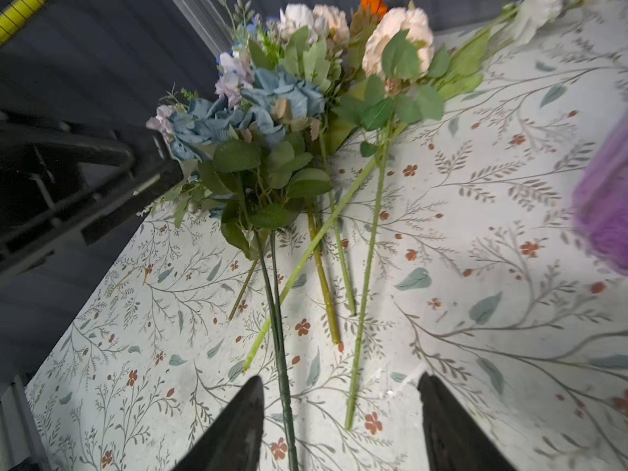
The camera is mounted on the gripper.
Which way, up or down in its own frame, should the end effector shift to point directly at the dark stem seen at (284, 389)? down
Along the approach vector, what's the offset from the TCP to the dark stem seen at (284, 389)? 9.0cm
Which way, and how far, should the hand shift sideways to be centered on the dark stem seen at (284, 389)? 4.9cm to the left
